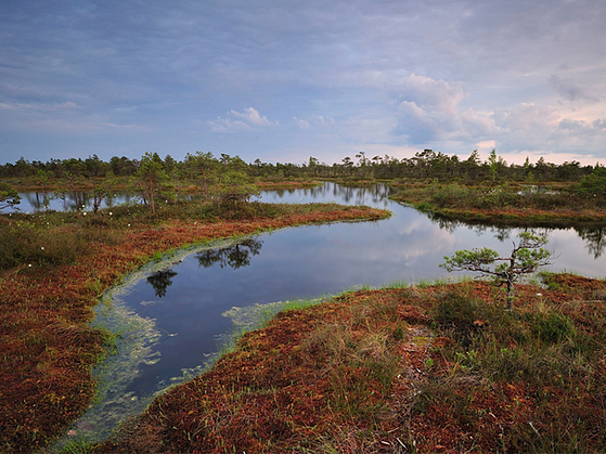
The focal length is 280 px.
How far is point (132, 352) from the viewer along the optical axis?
6.71 meters

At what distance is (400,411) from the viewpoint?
142 inches

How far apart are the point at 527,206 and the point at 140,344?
30997 millimetres

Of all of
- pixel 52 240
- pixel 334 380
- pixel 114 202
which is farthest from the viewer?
pixel 114 202

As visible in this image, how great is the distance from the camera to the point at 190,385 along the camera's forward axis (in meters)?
5.14

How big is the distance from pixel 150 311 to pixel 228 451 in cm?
615

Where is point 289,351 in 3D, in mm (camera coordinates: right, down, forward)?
(-194, 2475, 5605)

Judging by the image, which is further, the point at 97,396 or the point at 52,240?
the point at 52,240

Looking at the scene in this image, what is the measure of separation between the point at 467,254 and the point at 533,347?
2.05 metres

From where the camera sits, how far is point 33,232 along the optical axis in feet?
37.2

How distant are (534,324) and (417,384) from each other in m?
3.26

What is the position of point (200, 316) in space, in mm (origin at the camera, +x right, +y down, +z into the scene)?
(-2761, 2515, 8241)

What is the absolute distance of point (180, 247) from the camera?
590 inches

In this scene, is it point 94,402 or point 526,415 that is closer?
point 526,415

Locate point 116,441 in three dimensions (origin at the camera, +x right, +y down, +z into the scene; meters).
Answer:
(-2.44, 2.88, 4.12)

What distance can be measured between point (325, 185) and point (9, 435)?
65.2 metres

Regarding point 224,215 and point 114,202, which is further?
point 114,202

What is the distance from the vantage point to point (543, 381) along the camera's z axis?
364cm

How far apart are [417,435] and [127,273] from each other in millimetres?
11358

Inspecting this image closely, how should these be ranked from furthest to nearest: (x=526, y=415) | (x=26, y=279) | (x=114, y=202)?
(x=114, y=202) > (x=26, y=279) > (x=526, y=415)

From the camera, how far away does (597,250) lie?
12.7m

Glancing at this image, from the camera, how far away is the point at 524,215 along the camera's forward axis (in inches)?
867

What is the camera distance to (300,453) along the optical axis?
10.6 feet
